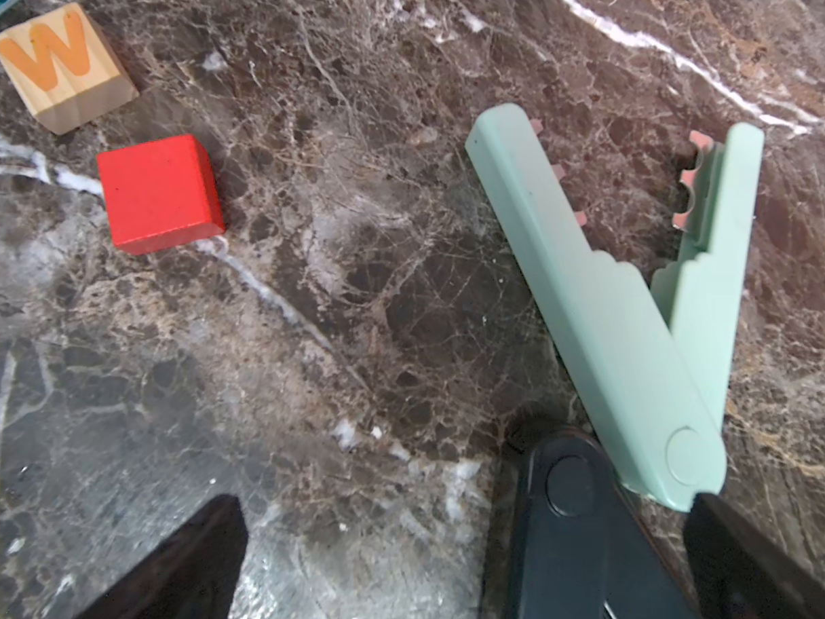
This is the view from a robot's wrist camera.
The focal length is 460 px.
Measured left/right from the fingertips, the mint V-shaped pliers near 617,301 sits 0.053 metres to the right.
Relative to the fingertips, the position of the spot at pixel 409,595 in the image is lower.
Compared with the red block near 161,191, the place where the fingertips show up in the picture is lower.
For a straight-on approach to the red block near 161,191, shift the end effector 0.097 metres to the left and 0.039 metres up.
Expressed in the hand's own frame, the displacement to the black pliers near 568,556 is 0.032 metres to the right, 0.046 metres down and 0.021 metres forward.
